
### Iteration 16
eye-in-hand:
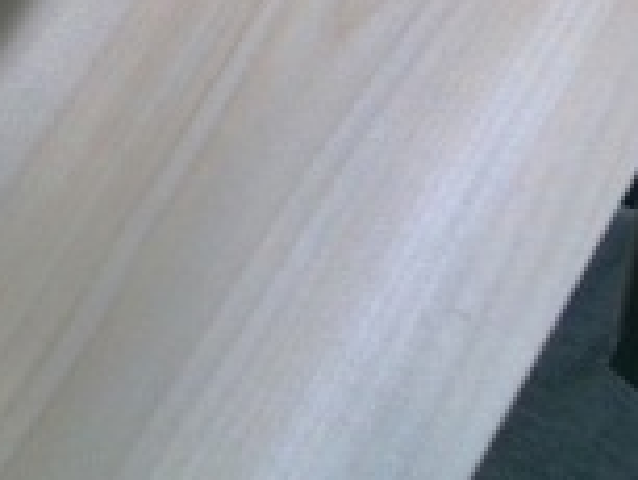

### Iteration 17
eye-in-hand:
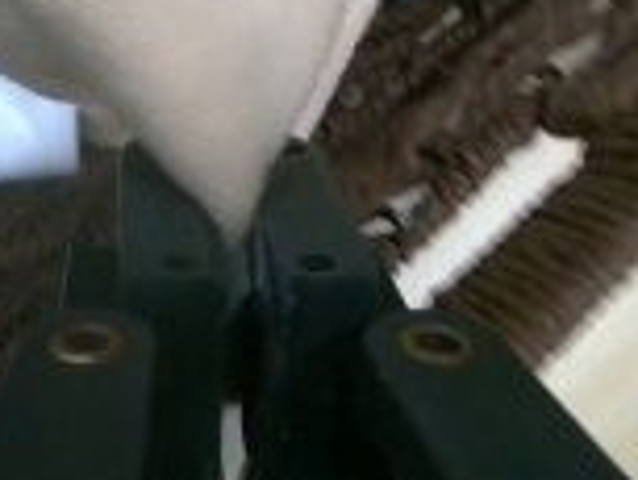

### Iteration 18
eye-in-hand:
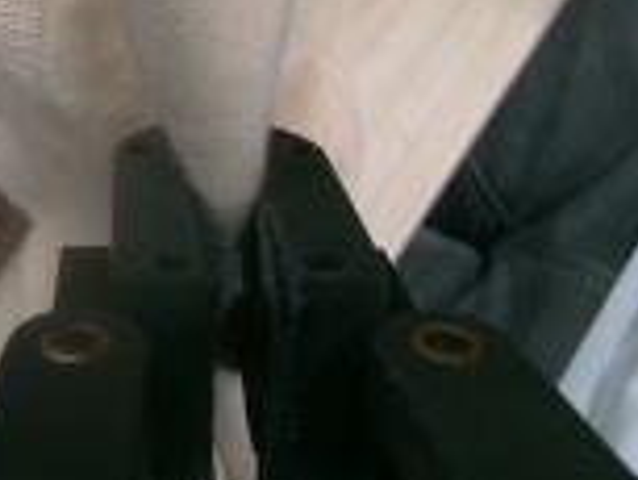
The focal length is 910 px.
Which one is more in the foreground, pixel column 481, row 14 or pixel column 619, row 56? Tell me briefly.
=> Pixel column 481, row 14, by the look of it.
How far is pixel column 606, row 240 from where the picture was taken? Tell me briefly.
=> About 20.6 in from the camera.
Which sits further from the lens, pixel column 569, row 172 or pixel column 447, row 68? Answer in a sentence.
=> That's pixel column 569, row 172.
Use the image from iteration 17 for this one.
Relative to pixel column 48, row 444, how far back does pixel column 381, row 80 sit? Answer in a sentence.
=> Depth difference is 7.6 in.
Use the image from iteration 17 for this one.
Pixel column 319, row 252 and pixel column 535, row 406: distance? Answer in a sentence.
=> I'd say 0.9 in.
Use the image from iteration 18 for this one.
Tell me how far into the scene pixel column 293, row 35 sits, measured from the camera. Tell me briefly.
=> Roughly 13.4 in from the viewpoint.
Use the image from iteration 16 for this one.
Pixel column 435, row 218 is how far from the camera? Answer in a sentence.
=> It's about 7.5 in away.
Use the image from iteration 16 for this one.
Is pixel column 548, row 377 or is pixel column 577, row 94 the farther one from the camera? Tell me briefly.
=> Pixel column 548, row 377, I'd say.
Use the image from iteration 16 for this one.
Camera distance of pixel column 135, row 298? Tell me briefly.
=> 6.5 in from the camera.
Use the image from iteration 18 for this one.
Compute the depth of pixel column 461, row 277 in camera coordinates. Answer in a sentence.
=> Its depth is about 20.8 in.
